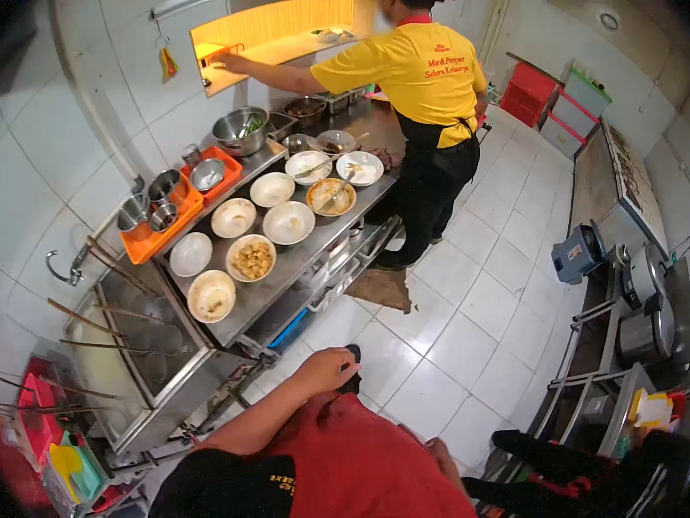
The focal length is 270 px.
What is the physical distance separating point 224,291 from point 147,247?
1.022ft

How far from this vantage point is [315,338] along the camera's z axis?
150.3 centimetres

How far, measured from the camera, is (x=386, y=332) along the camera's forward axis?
157.5cm

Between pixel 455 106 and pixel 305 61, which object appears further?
pixel 305 61

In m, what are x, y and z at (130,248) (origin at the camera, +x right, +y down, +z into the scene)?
(-0.712, -0.035, 0.670)

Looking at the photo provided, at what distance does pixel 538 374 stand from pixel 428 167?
68.83 inches

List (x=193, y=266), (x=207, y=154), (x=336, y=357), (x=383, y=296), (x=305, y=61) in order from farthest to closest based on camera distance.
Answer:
(x=383, y=296) → (x=305, y=61) → (x=207, y=154) → (x=193, y=266) → (x=336, y=357)

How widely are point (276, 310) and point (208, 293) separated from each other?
0.345 meters

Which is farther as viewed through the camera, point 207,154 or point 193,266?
point 207,154

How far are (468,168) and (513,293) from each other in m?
1.254

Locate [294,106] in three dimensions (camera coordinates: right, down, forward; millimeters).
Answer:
(-243, -729, 1109)

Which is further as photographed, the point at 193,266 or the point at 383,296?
the point at 383,296

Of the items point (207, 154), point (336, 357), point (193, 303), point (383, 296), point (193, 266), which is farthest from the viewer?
point (383, 296)

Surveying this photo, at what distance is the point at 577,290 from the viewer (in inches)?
69.08

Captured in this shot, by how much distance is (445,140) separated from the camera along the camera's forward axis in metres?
0.784

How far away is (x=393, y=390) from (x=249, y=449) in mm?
1255

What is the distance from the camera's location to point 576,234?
1.609 m

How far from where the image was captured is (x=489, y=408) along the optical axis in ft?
4.437

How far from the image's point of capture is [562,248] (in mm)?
1722

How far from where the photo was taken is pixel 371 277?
1697 mm

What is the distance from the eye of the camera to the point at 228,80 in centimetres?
85.7

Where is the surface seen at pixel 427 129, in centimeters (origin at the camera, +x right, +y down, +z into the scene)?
(28.0, -44.4, 80.4)

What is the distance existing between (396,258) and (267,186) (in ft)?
3.266
